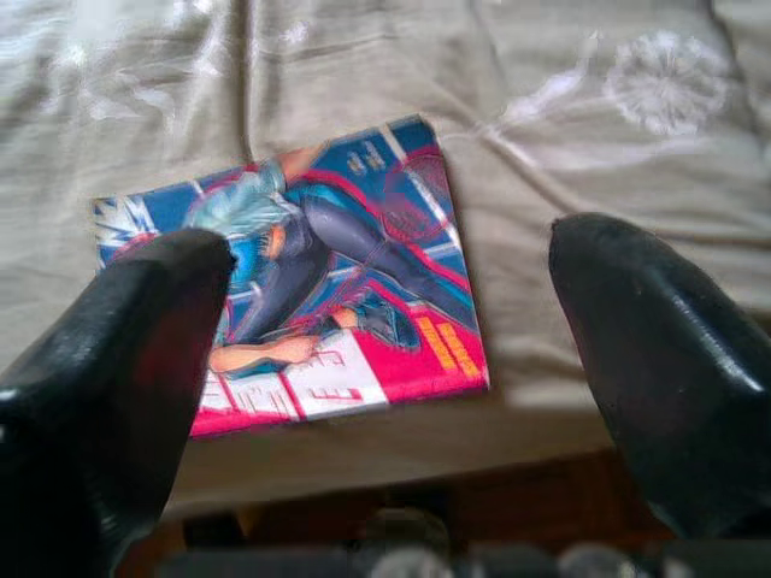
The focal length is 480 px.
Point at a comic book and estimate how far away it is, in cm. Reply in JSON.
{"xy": [349, 318], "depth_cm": 25.6}
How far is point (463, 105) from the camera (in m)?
0.284
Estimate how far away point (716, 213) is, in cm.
24.8
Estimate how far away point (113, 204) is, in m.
0.299
